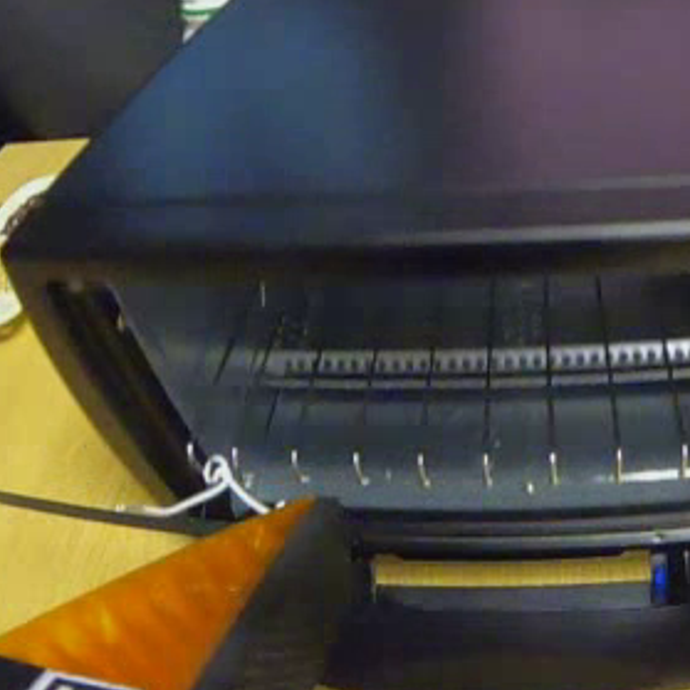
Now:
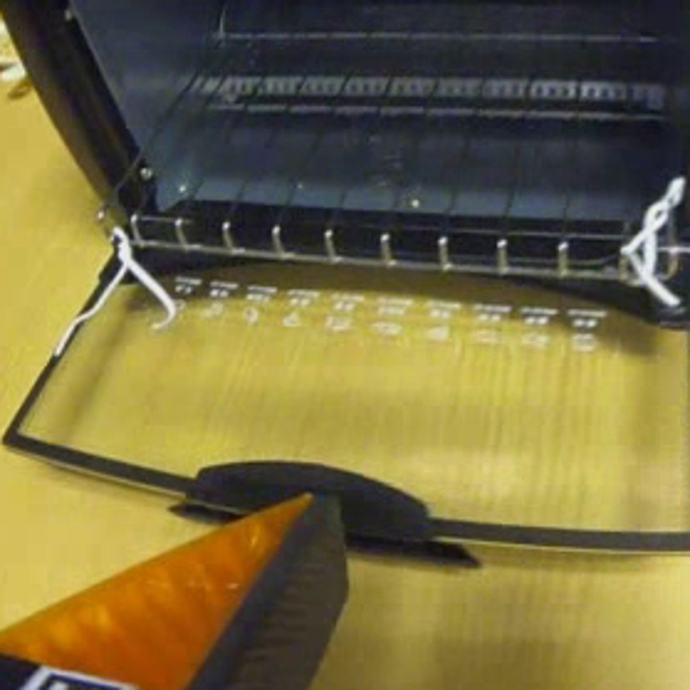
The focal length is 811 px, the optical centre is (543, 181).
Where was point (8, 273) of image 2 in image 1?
[38, 542]
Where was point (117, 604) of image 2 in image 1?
on the gripper
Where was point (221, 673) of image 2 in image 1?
on the gripper
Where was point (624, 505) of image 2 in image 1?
out of view
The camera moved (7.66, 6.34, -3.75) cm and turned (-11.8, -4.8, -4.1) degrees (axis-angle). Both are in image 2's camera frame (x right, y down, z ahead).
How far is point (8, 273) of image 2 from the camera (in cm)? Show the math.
In image 1: (38, 542)
Lens distortion: too large to triangulate
Estimated depth ≈ 36.9 cm
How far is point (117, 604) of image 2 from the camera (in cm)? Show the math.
In image 1: it moves with the camera, so can't triangulate
Estimated depth ≈ 9.3 cm
